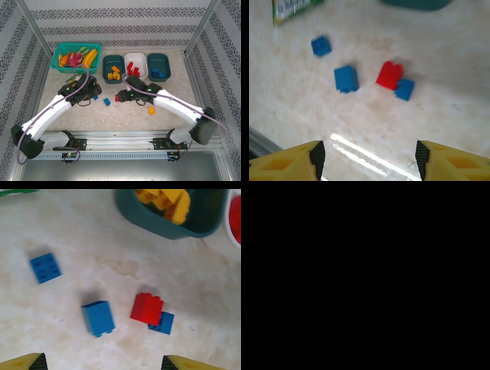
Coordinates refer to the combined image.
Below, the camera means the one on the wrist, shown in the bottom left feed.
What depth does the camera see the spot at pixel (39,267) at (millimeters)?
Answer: 242 mm.
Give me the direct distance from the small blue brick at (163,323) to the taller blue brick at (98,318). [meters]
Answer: 0.103 m.
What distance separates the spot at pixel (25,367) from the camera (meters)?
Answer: 0.070 m.
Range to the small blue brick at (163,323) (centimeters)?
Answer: 30.5 cm.
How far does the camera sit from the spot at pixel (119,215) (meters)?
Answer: 0.320 m.
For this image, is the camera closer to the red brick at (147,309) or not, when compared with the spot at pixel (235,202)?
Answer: Yes.
